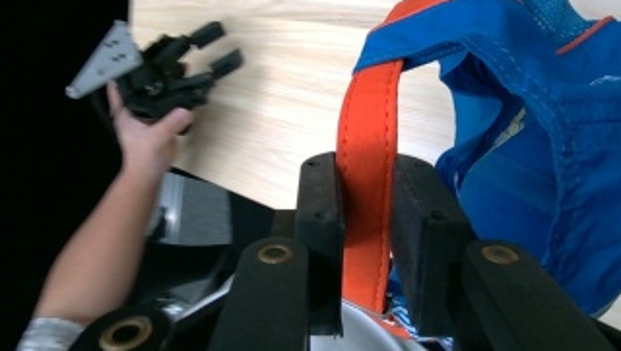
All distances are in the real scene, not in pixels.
Prompt: What distance is there between the point at <356, 30> and the point at <618, 4>? Reply in plain English.
Response: Just about 21.6 cm.

Prompt: The point at <618, 4> and the point at <43, 256>: which one is nearer to the camera? Reply in plain English.
Response: The point at <618, 4> is closer.

Prompt: Guess how far the point at <90, 268> is from the lens. Reply in plain English.
Response: I'd estimate 50.5 cm.

Prompt: Is the camera closer to the point at <356, 30> than to the point at <270, 200>? Return a boolean.
Response: True

Prompt: What's the distance from my viewpoint to the point at <220, 286>? Reply in plain English.
Response: About 63.1 cm.

Prompt: Along the viewing direction, how far away is the point at <231, 45>? Reply in plain English.
Response: 51.4 cm or so.

